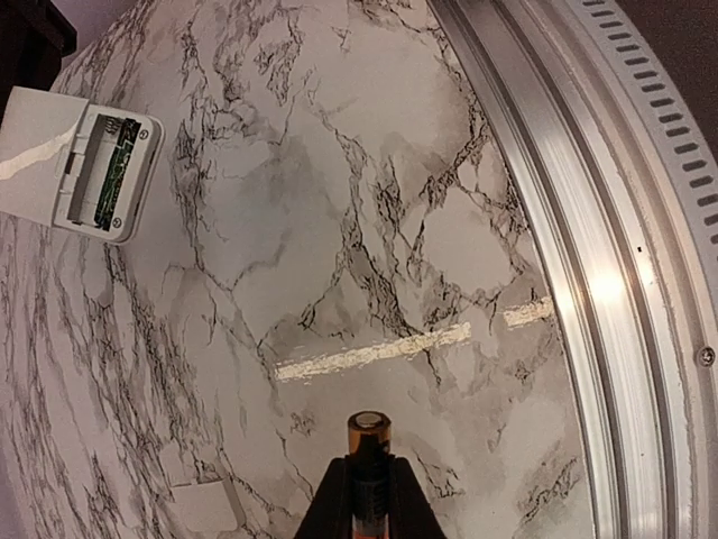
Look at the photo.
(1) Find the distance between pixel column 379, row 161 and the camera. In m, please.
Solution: approximately 0.210 metres
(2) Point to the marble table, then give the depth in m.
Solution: column 338, row 224, 0.212 metres
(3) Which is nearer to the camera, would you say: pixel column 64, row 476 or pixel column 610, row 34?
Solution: pixel column 610, row 34
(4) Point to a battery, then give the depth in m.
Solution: column 368, row 430, 0.084 metres
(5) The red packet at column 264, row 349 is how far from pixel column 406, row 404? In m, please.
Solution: no red packet in this image
